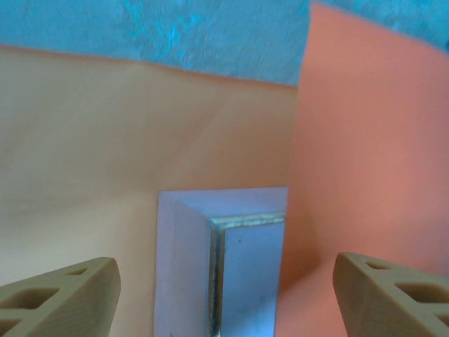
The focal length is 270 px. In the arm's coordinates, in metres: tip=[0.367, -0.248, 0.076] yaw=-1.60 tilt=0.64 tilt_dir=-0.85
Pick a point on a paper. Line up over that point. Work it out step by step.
Paper: pixel (100, 135)
Where the gripper would land: (224, 266)
Gap right in the picture ≈ -0.033 m
Gap up in the picture ≈ 0.048 m
Picture right, in the arm's axes = (cos(yaw), sin(yaw)) = (cos(-1.60), sin(-1.60)) = (-0.029, -1.000)
Picture up, in the arm's axes = (-sin(yaw), cos(yaw)) = (1.000, -0.029)
Move = gap right · picture right + gap up · picture up = -0.033 · (-0.029, -1.000) + 0.048 · (1.000, -0.029) = (0.049, 0.032) m
Target = tip + move = (0.367, -0.248) + (0.049, 0.032) = (0.416, -0.216) m
Distance to move = √(0.049² + 0.032²) = 0.059 m
Lined up before the move (within 0.02 m)? 0.059 ≥ 0.02, so no
